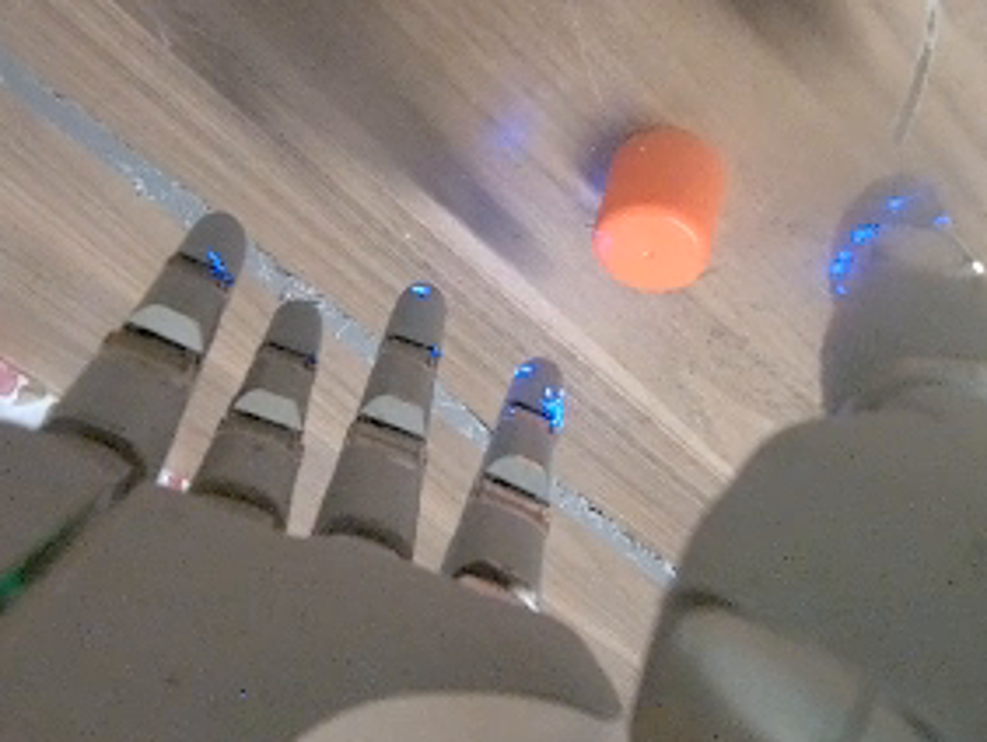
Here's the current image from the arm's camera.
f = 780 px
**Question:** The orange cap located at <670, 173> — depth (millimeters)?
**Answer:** Approx. 174 mm.

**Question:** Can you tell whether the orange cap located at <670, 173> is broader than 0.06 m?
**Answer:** No.

